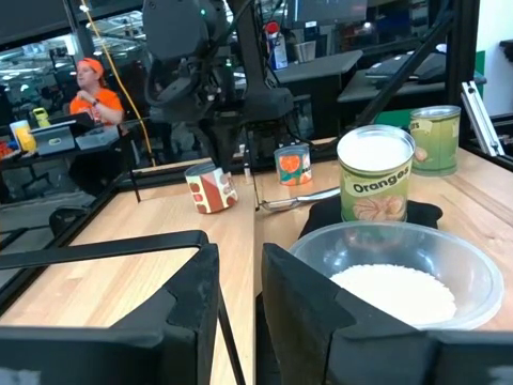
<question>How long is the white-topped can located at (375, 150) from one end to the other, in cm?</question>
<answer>9.6</answer>
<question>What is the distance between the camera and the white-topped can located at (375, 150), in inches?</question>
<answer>12.9</answer>
